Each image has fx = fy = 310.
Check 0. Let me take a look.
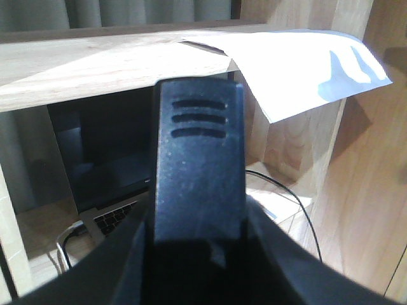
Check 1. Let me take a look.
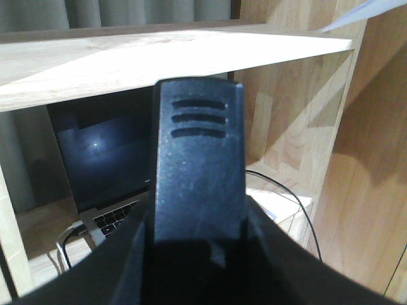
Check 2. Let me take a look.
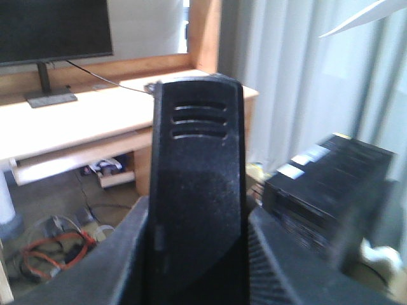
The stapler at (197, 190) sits 10.9 cm from the camera.
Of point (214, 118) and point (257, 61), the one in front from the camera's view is point (214, 118).
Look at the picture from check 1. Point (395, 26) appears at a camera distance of 57.9 cm.
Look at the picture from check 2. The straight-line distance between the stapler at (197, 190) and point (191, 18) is 164.9 cm.
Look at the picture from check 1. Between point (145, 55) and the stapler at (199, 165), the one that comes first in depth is the stapler at (199, 165).
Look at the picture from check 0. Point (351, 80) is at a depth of 47.0 cm.
